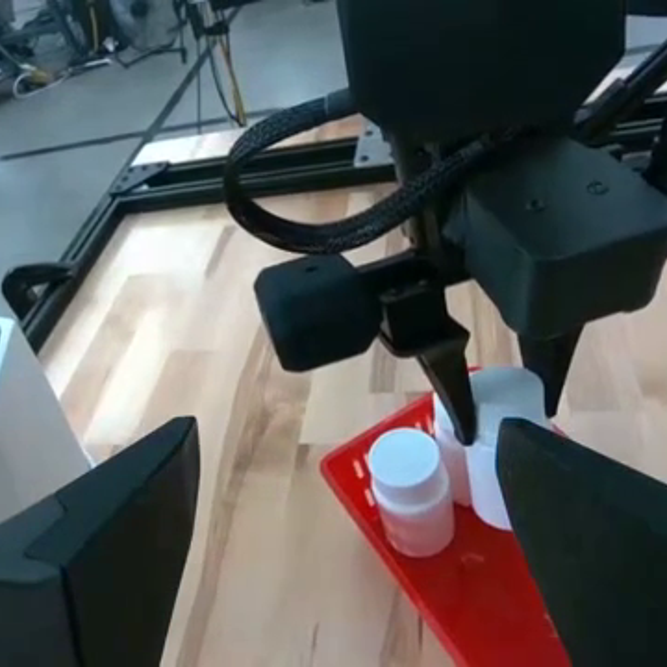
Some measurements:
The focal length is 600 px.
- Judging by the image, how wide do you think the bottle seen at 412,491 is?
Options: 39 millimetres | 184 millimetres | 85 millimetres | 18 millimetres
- 39 millimetres
